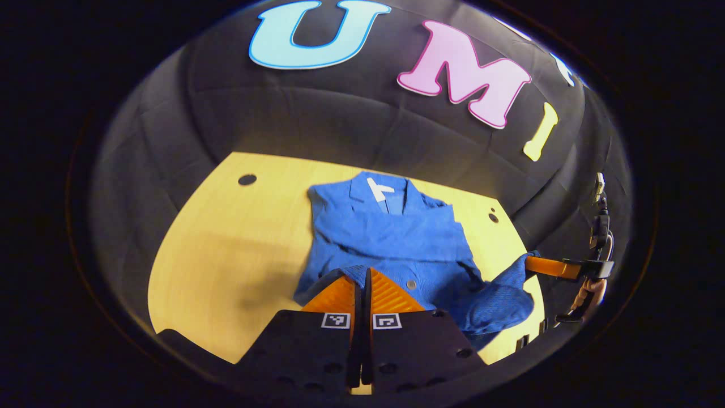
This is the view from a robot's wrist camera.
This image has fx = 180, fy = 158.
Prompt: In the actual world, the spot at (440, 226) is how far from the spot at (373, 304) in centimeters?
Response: 36.5 cm

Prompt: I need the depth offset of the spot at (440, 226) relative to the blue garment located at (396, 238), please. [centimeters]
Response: 5.7 cm

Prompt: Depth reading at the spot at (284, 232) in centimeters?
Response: 31.8 cm

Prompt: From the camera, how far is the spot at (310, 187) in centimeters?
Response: 39.4 cm

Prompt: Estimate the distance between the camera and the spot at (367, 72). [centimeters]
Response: 31.4 cm

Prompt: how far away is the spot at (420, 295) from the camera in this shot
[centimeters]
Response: 27.7 cm

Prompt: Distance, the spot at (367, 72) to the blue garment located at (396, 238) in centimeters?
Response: 43.5 cm

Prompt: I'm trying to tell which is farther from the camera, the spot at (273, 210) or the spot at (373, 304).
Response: the spot at (273, 210)

